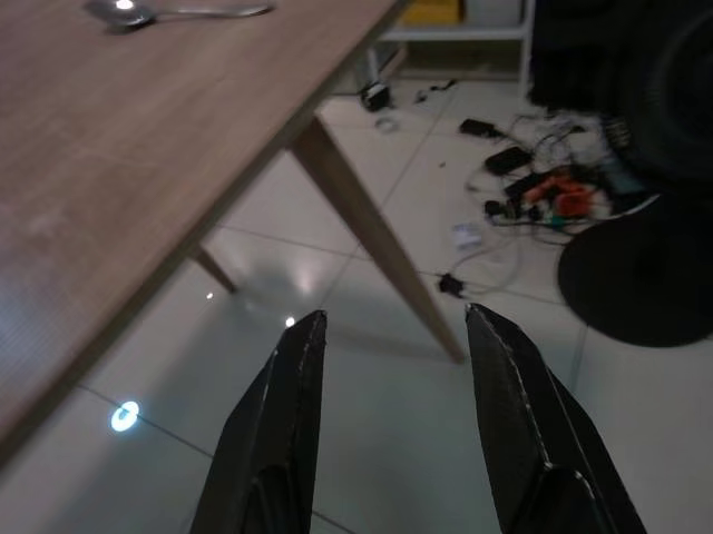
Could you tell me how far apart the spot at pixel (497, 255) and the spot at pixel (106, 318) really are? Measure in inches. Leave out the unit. 35.6
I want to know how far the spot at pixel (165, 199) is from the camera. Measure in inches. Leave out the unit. 10.8
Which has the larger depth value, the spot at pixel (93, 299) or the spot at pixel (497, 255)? spot at pixel (497, 255)
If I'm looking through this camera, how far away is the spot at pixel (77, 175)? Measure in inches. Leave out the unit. 12.1
